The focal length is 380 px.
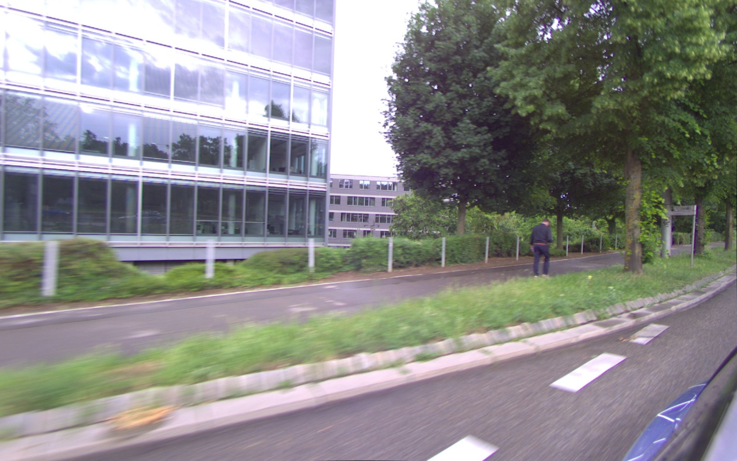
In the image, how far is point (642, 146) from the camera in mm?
11902

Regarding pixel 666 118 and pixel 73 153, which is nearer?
pixel 666 118

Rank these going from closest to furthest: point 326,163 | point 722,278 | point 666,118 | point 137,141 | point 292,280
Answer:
1. point 292,280
2. point 666,118
3. point 722,278
4. point 137,141
5. point 326,163

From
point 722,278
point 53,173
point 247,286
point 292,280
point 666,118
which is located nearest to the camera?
point 247,286

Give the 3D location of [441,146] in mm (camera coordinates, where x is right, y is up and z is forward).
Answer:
(2799, 2759, 13739)

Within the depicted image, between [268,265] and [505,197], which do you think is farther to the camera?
[505,197]

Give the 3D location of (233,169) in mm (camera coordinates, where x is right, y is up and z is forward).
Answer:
(-8104, 3422, 23780)

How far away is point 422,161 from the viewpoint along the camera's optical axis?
1437cm

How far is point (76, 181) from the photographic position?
64.7 ft

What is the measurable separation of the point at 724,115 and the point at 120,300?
1481 cm

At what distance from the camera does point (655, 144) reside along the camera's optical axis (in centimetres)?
1047

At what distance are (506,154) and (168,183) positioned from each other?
18.2 meters

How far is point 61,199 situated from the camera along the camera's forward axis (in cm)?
1949

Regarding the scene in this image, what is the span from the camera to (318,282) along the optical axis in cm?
914

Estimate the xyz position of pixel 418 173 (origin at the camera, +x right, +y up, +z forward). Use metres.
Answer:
(2.46, 2.27, 17.08)

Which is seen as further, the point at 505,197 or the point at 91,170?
the point at 91,170

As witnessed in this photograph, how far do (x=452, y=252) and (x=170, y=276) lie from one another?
8957mm

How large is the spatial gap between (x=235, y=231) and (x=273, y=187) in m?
3.65

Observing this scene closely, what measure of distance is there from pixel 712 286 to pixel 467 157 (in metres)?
7.48

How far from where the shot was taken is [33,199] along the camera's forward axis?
62.1ft

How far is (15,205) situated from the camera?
19.1 meters

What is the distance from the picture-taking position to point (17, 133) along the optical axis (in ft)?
60.8

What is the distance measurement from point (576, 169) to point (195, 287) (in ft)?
64.2
